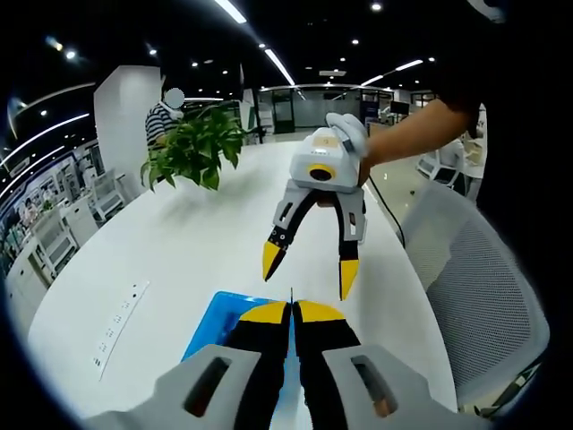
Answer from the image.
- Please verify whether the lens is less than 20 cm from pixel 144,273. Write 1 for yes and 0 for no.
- 0
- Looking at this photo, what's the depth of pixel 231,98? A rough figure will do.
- Roughly 428 cm
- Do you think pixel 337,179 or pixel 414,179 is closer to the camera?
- Pixel 337,179
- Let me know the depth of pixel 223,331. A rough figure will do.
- Roughly 24 cm
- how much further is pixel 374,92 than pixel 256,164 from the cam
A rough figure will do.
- Roughly 375 cm
